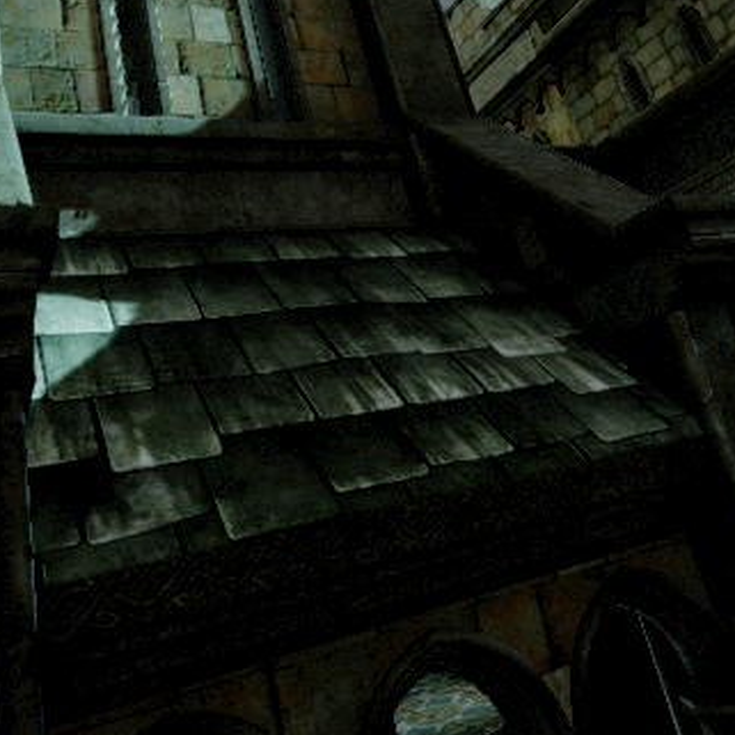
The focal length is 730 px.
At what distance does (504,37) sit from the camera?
35.5 ft

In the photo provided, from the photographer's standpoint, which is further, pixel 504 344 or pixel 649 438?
pixel 504 344

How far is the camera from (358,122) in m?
4.95

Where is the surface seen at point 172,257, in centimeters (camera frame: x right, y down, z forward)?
(-101, -58, 368)

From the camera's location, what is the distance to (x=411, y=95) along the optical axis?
16.1 feet

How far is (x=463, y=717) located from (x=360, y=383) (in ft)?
28.3

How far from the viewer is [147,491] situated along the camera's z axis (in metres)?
2.42

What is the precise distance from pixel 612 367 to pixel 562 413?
1.87 feet

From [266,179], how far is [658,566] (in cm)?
292

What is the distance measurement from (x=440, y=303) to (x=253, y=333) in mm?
1099

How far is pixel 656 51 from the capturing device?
9015 millimetres

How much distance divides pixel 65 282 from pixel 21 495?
1.54 metres

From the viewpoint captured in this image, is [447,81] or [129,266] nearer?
[129,266]

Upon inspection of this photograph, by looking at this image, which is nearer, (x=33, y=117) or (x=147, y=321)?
(x=147, y=321)

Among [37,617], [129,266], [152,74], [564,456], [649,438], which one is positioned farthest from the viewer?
[152,74]

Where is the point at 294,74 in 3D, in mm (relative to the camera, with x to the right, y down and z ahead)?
(-502, -2028, 4749)

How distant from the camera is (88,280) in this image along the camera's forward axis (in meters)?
3.37

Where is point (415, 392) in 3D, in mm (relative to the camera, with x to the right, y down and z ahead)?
(194, 78, 3169)

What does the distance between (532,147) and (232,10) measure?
2.27 m

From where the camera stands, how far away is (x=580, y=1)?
9590 mm

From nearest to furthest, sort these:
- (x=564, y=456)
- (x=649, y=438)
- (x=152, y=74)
(x=564, y=456) → (x=649, y=438) → (x=152, y=74)

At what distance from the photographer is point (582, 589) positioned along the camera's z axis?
3272 mm

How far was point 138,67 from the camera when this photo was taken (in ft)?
14.7
